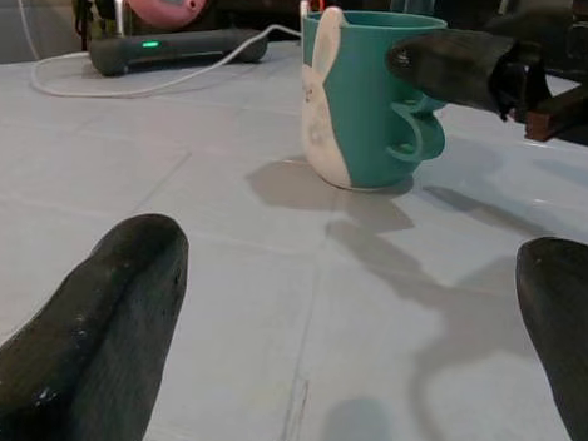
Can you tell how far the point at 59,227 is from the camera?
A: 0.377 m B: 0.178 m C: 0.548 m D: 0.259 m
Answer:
D: 0.259 m
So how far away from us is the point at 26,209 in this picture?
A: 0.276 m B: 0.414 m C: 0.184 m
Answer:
A: 0.276 m
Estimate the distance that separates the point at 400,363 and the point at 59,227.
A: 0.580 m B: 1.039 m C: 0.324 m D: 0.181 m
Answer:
D: 0.181 m
